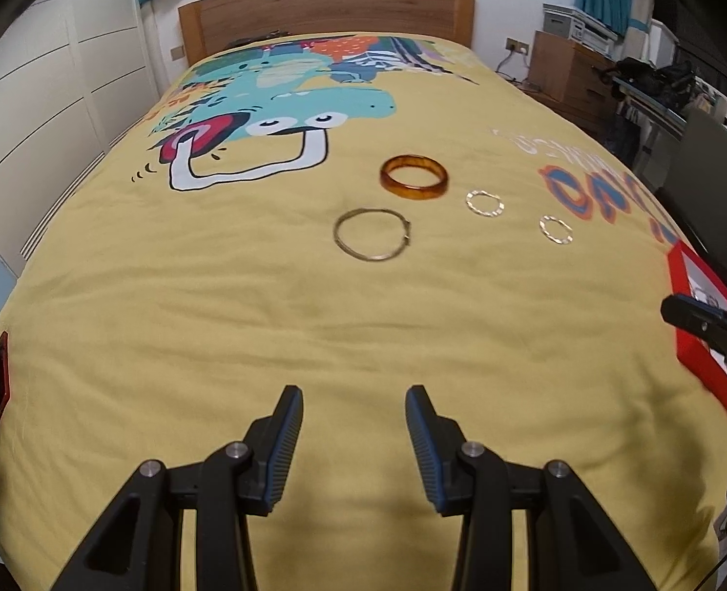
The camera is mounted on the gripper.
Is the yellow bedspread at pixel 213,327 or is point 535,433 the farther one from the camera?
the yellow bedspread at pixel 213,327
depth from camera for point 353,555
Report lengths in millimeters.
124 mm
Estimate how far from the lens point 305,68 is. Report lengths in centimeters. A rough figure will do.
78 cm
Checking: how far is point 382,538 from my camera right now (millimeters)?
130 mm
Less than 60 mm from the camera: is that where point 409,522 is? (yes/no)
no
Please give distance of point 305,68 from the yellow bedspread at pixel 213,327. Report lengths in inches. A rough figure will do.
38 in
